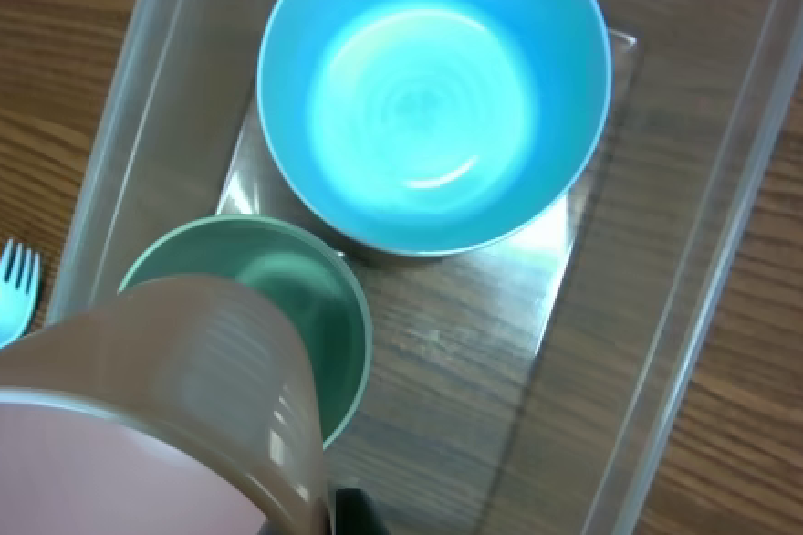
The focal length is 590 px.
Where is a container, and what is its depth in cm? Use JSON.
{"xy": [539, 333], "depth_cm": 26.6}
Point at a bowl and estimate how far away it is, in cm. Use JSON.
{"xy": [435, 81], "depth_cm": 24.2}
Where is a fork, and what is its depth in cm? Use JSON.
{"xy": [4, 314], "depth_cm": 28.4}
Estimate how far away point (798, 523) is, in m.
0.259
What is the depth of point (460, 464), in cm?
27.2
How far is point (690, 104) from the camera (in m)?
0.255
